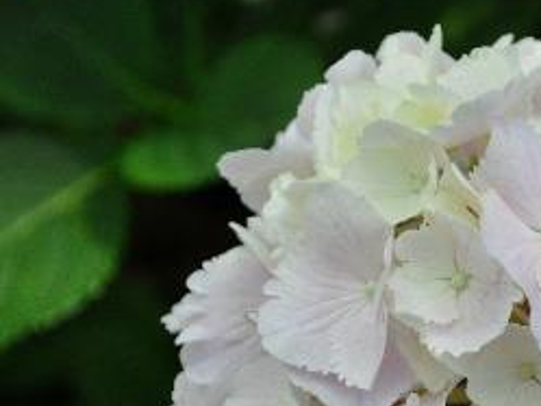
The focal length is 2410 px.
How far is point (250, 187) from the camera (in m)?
0.459
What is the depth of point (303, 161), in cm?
45.4
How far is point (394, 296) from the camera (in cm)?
41.7
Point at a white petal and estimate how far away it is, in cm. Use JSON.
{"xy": [331, 292], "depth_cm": 42.3}
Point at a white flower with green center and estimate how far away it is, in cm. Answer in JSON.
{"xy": [450, 287], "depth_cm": 41.1}
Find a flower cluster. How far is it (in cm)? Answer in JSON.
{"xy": [485, 339], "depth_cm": 40.4}
